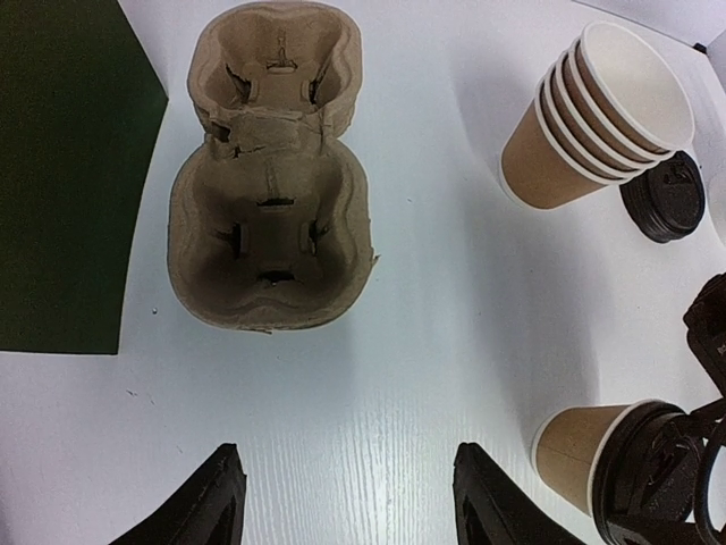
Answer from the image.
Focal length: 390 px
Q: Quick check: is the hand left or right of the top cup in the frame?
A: left
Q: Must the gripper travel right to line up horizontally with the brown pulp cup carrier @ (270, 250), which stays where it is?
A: no
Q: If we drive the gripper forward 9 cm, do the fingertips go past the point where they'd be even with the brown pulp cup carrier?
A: no
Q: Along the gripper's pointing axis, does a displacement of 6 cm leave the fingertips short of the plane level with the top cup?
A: yes
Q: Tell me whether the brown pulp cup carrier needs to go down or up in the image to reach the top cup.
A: up
